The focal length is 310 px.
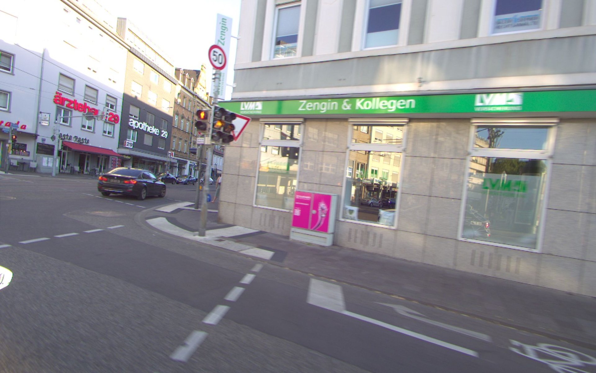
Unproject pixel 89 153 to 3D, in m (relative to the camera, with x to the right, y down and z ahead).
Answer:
(-22.16, -4.17, 32.36)

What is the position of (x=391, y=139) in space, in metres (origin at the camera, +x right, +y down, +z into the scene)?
(2.93, -1.69, 9.74)

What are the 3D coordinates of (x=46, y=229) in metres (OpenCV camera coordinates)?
(-5.29, 0.70, 6.41)

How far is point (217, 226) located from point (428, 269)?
19.5 ft

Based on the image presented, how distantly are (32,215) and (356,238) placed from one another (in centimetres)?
807

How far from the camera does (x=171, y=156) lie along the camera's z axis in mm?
50822

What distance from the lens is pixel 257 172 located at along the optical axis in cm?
930

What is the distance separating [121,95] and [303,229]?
4030cm

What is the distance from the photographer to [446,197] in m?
6.95

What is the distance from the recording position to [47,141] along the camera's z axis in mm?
28596

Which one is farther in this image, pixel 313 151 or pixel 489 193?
pixel 313 151

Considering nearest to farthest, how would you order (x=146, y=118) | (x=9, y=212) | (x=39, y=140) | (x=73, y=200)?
(x=9, y=212) < (x=73, y=200) < (x=39, y=140) < (x=146, y=118)

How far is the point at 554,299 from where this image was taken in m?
5.43

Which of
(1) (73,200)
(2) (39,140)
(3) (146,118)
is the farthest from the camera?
(3) (146,118)

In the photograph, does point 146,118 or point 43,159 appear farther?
point 146,118

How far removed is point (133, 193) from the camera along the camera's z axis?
44.4ft

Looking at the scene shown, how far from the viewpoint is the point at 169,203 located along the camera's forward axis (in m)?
15.0

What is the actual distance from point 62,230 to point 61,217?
1681mm

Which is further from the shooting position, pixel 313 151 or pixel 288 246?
pixel 313 151

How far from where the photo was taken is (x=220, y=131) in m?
7.40

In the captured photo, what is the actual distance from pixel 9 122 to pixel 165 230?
94.3ft

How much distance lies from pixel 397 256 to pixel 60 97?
3588 cm

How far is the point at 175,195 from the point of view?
66.5ft
